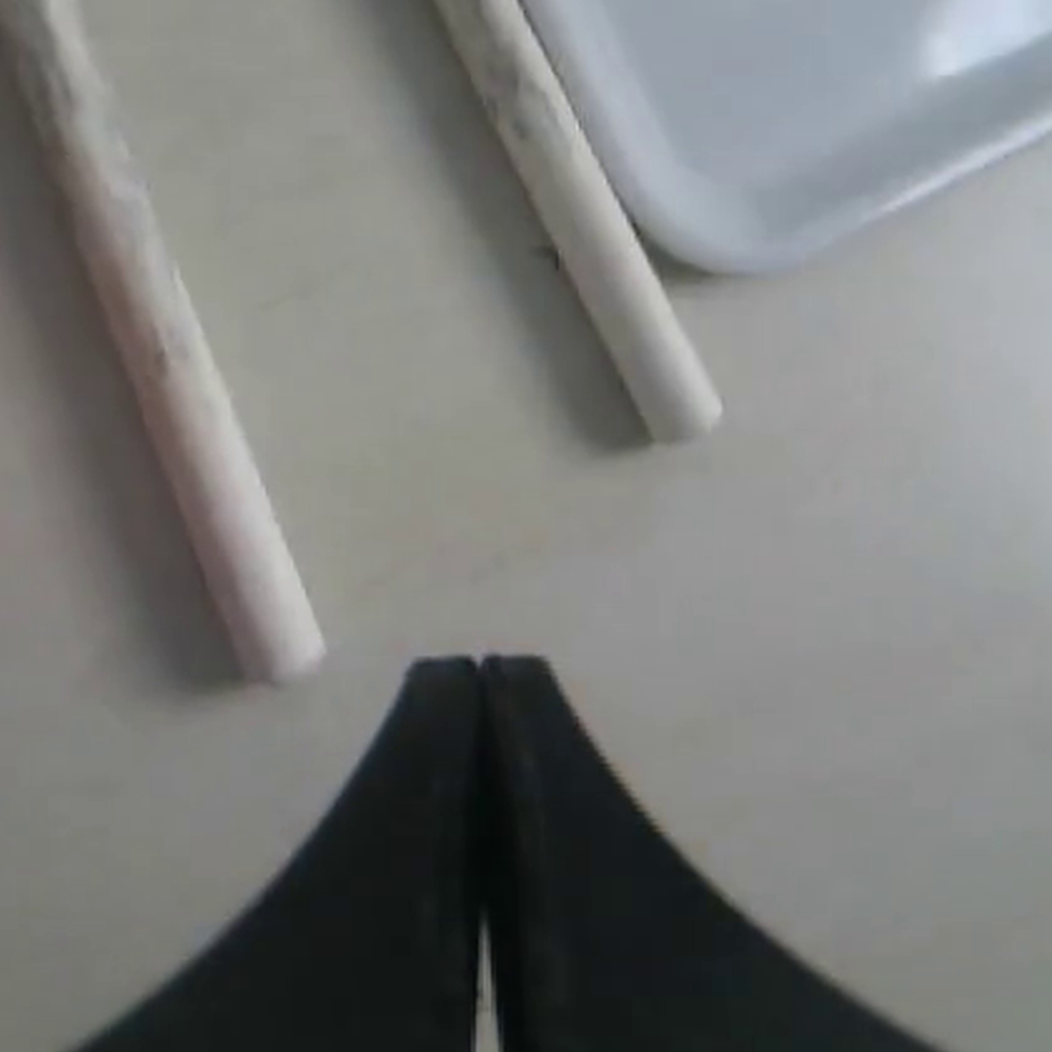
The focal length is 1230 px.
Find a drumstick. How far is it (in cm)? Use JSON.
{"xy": [184, 399], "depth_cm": 20.8}
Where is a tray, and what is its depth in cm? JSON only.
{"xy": [790, 51], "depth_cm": 25.2}
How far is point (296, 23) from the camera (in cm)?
22.0
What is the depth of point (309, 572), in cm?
21.3
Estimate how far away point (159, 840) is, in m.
0.202
